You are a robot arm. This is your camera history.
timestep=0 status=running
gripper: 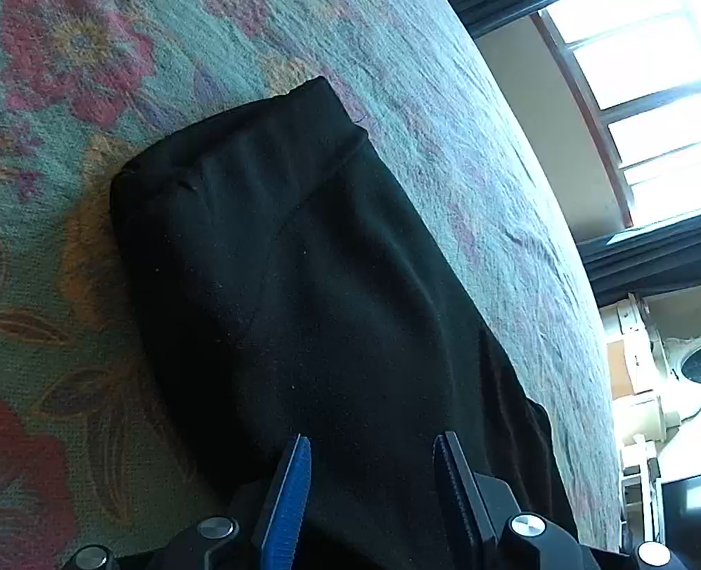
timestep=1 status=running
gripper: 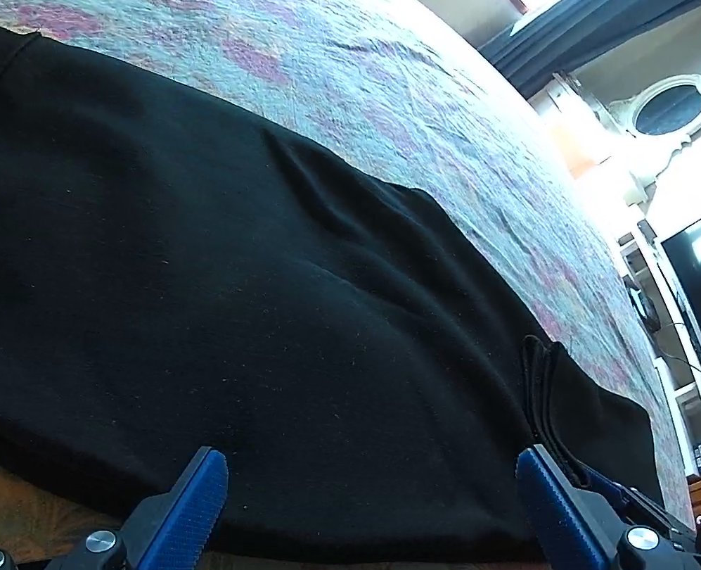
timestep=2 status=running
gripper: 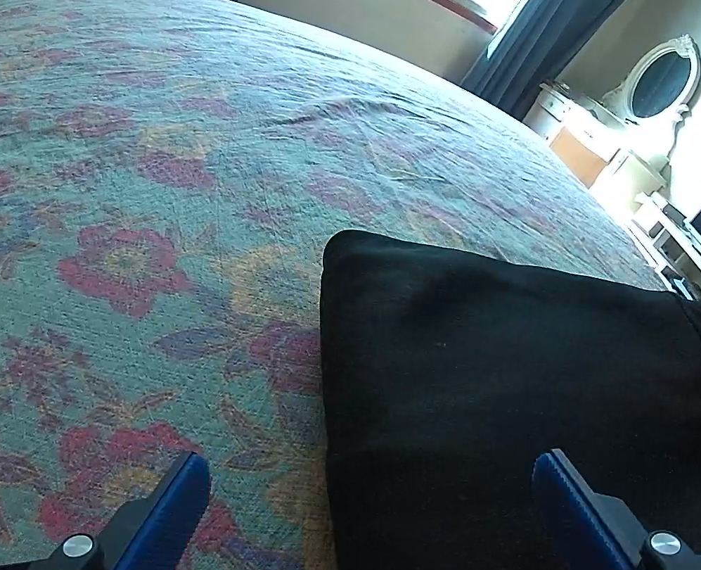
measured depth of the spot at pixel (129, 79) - 396 mm
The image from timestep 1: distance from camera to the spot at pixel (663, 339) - 1594 mm
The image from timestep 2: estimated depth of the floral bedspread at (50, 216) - 209 mm
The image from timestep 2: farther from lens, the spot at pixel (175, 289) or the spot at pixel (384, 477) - the spot at pixel (175, 289)
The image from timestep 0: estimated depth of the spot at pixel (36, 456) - 68 mm
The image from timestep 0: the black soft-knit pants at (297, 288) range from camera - 150 mm
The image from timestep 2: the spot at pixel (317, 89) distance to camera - 595 mm
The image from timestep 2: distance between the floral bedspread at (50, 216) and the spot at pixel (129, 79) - 275 mm
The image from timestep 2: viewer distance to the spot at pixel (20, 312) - 159 mm
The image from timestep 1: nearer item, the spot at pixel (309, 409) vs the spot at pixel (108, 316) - the spot at pixel (108, 316)
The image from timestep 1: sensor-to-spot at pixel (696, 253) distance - 1601 mm
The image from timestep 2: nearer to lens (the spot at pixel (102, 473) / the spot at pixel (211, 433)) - the spot at pixel (102, 473)
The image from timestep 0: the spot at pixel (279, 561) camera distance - 68 mm
